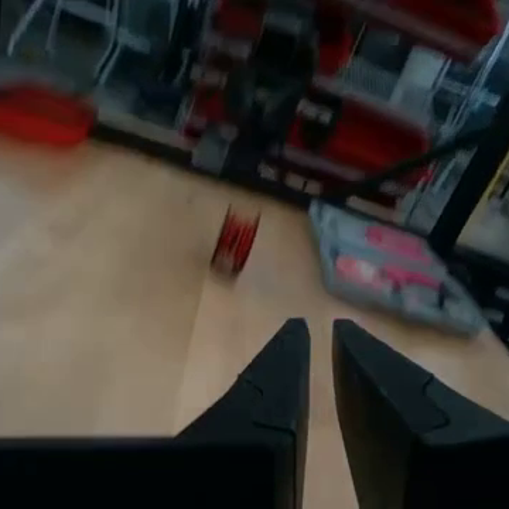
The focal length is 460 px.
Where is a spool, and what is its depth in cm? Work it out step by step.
Location: (241, 226)
Edge pixels: (225, 274), (243, 216)
Apparent size = √((243 − 225)² + (274 − 216)²) = 61 px
Real size ≈ 6.3 cm
Depth = focal length × real size / apparent size = 460 × 6.3 / 61 = 47.5 cm
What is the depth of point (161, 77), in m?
3.174
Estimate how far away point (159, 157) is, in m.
0.723
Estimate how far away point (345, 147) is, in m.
2.065
